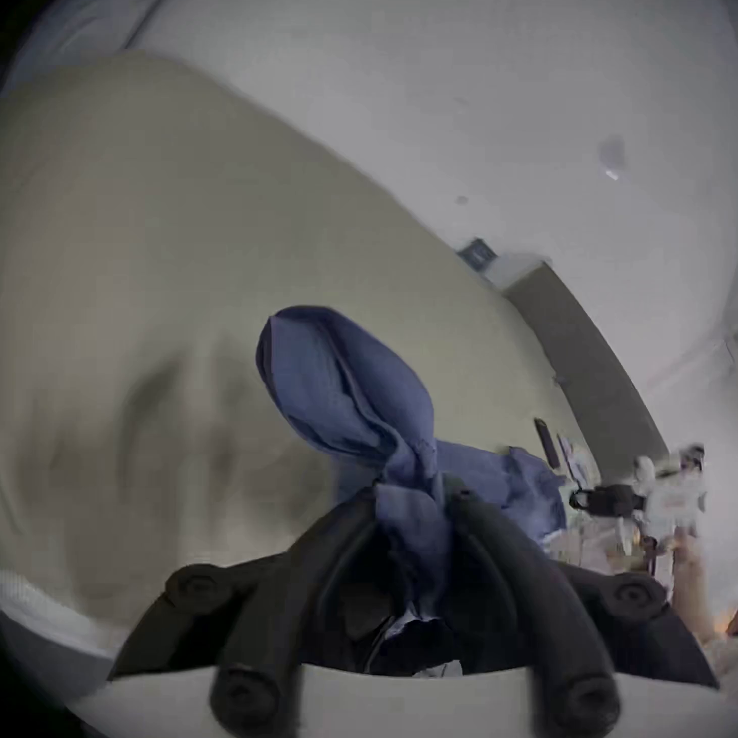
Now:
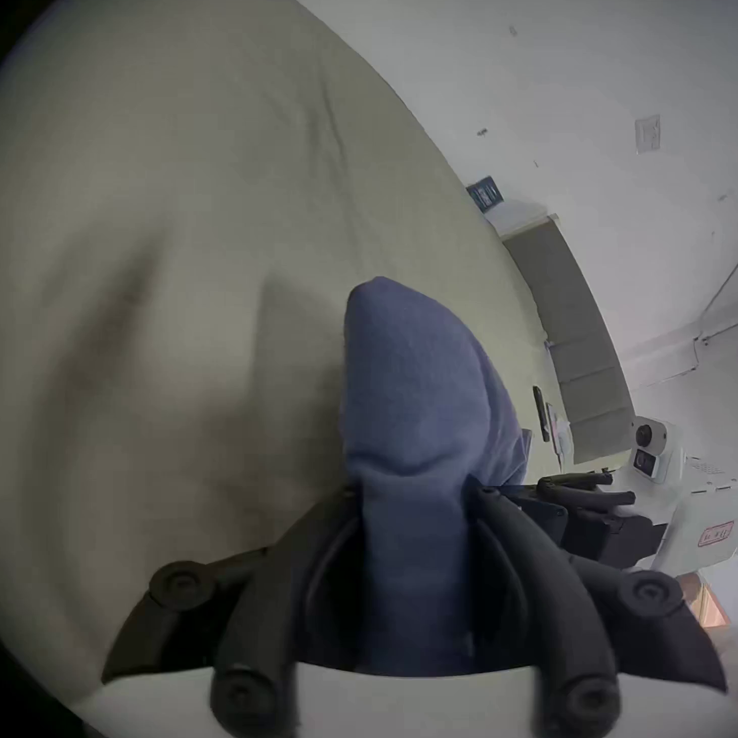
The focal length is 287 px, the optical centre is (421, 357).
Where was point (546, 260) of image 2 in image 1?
[545, 301]
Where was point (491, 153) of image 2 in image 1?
[474, 216]
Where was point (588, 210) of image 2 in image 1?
[579, 242]
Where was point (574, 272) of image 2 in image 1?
[573, 306]
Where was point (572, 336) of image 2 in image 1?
[581, 368]
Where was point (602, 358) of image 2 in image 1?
[614, 382]
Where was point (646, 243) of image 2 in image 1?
[647, 257]
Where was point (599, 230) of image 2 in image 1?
[597, 258]
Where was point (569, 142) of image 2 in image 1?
[539, 184]
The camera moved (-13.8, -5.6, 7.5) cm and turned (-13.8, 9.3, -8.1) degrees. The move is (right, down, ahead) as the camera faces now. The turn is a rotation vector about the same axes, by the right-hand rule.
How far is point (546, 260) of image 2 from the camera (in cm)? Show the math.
In image 1: (545, 301)
Lens distortion: too large to triangulate
Depth ≈ 123.3 cm
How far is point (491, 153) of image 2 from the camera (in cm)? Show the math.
In image 1: (474, 216)
Lens distortion: too large to triangulate
Depth ≈ 97.6 cm
